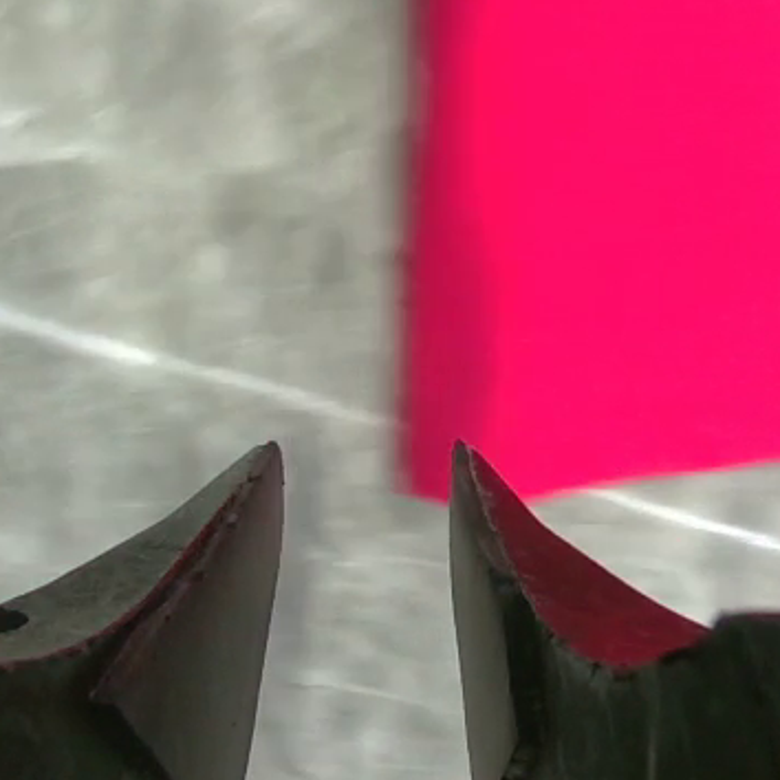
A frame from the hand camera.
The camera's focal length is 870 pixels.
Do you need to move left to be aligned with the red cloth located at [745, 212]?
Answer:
no
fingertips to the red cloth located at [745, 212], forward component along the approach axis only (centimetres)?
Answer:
9.2 centimetres
